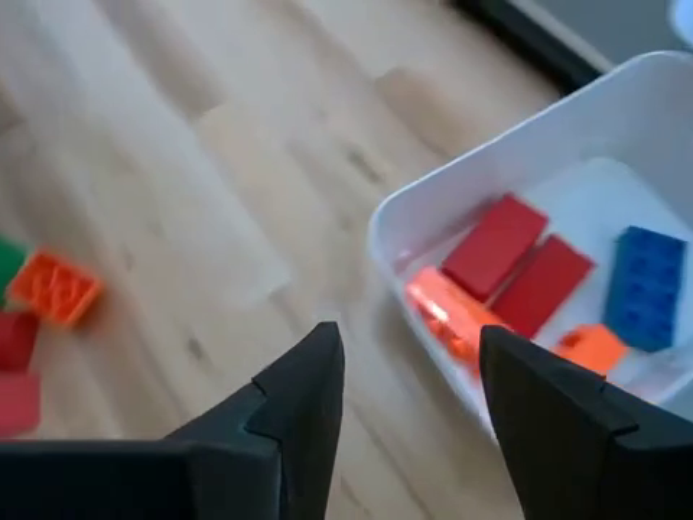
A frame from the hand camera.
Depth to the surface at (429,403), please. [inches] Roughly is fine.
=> 10
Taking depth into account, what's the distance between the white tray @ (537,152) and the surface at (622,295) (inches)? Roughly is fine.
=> 4
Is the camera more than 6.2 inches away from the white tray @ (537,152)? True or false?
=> true
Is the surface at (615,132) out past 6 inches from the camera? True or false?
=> true
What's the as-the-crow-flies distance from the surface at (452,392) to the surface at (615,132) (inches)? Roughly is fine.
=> 7
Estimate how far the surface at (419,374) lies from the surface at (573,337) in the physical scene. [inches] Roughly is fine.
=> 3
